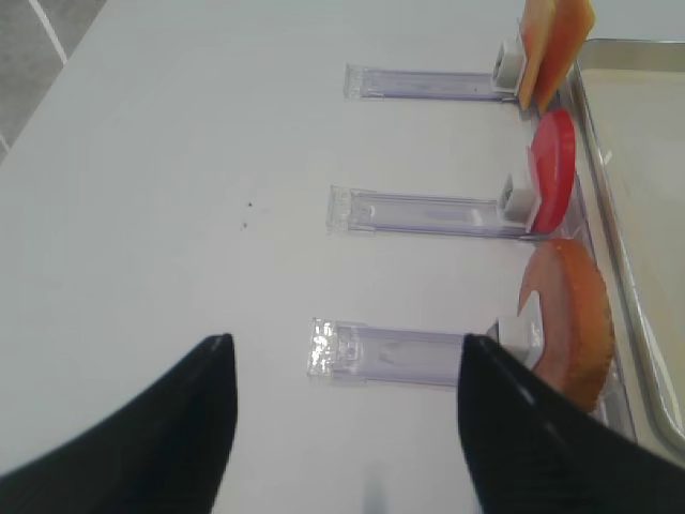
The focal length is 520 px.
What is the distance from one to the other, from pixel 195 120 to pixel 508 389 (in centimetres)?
42.5

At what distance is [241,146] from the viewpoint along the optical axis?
17.44 inches

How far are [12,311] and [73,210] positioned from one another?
87 mm

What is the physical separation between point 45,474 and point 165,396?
0.023m

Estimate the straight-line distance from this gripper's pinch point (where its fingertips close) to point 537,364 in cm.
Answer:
18.8

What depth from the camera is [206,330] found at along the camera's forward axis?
344 mm

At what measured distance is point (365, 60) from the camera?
1.665 ft

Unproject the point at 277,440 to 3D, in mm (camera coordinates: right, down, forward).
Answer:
(-38, 119, 302)

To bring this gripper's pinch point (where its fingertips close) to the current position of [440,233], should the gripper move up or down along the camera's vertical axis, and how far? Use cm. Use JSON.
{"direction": "up", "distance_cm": 2.7}

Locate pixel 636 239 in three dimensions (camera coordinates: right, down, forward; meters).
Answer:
(0.208, 0.004, 0.377)

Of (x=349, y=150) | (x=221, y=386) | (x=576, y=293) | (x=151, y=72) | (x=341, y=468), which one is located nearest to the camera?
(x=221, y=386)

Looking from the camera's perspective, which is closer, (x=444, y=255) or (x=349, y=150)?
(x=444, y=255)

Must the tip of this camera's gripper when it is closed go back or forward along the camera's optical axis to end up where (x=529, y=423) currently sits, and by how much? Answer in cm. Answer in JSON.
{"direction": "back", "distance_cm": 4.0}

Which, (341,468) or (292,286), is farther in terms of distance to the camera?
(292,286)

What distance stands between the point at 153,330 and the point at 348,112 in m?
0.244

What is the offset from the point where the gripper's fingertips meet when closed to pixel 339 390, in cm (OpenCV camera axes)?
(-0.3, 6.7, 19.7)

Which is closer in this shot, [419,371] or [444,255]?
[419,371]

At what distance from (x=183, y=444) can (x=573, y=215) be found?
1.188ft

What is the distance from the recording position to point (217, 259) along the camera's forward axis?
0.376 m

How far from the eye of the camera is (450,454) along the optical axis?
0.969ft

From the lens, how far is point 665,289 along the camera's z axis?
352 mm

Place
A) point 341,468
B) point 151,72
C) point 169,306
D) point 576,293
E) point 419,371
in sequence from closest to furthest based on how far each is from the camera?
point 576,293
point 341,468
point 419,371
point 169,306
point 151,72

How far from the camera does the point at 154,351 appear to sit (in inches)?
13.25

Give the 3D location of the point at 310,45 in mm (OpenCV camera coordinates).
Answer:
(-33, -187, 525)

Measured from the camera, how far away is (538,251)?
0.291m

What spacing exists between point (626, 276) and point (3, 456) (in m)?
0.398

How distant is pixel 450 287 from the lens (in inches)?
14.09
